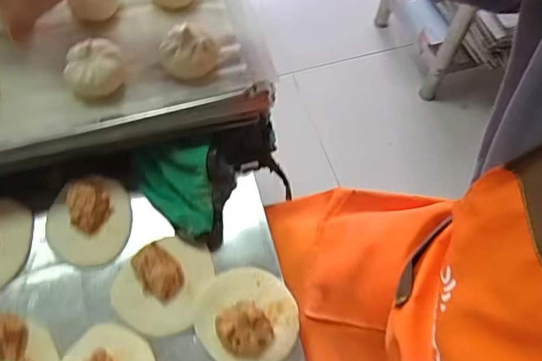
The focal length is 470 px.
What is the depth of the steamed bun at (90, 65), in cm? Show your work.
Edge pixels: (63, 71), (126, 71)
Actual span ≈ 6.1 cm
Span in the image = 126 - 63 = 63 px
Distance from the camera = focal length · actual span / span in the image = 470 · 6.1 / 63 = 45.5 cm
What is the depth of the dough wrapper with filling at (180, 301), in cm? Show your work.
Edge pixels: (181, 240), (140, 333)
Actual span ≈ 9.5 cm
Span in the image = √((181 - 140)² + (333 - 240)²) = 102 px
Distance from the camera = focal length · actual span / span in the image = 470 · 9.5 / 102 = 43.8 cm
